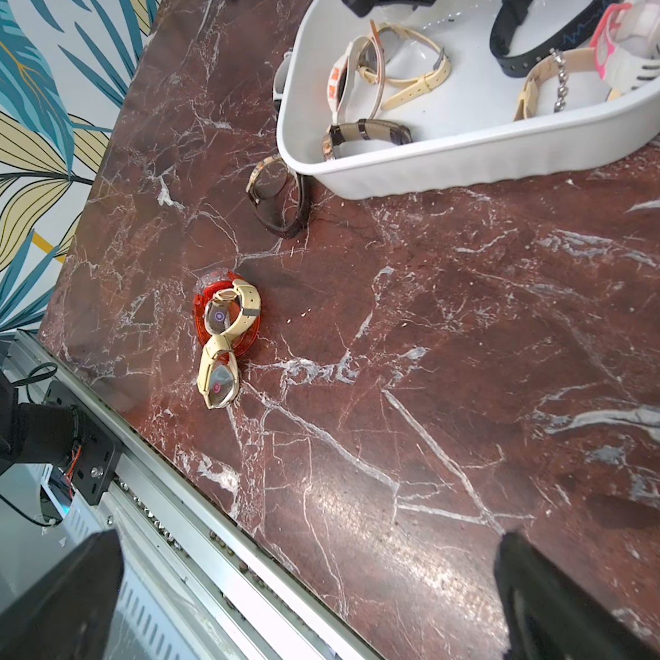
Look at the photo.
Do I correct left or right to get aligned with the beige-strapped watch at (415, 87)?
Answer: Right
How far must you still advance to be level with the beige-strapped watch at (415, 87), in inches? Round it. Write numbers in words.
Answer: Eleven inches
In the image, to point at the beige-strapped watch at (415, 87), up or down for the end effector?
Answer: Up
